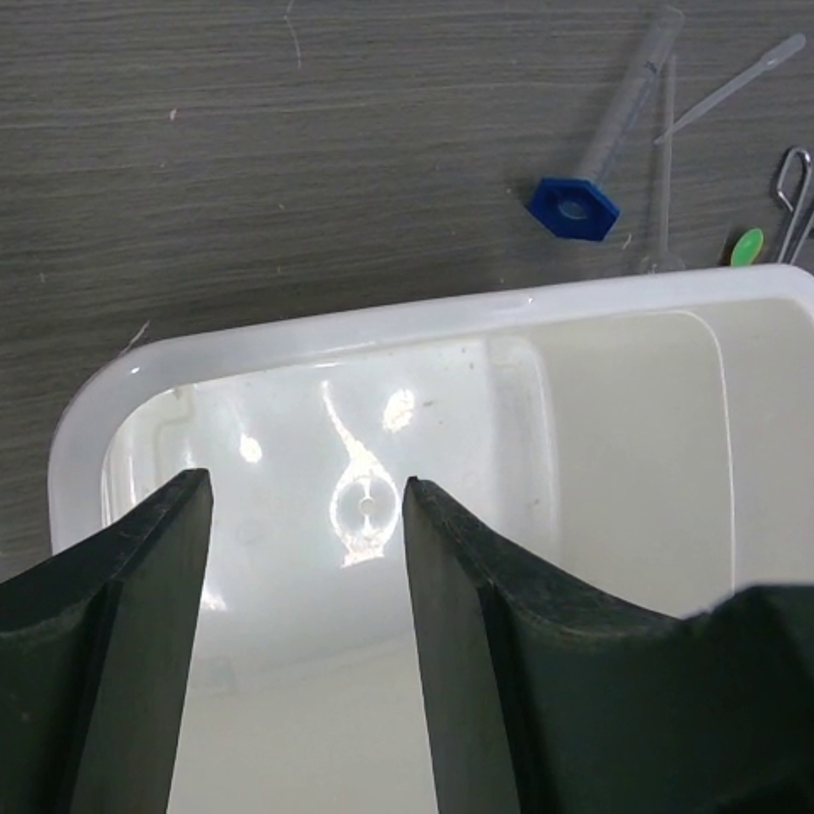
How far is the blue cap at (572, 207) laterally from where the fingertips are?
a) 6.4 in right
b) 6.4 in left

a) 6.4 in right

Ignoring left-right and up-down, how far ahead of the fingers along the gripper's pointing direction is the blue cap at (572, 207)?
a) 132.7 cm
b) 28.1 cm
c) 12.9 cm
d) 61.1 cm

b) 28.1 cm

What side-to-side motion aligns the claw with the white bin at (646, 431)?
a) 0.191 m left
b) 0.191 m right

b) 0.191 m right

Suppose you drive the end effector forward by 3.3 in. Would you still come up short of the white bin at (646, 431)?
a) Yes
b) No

a) Yes

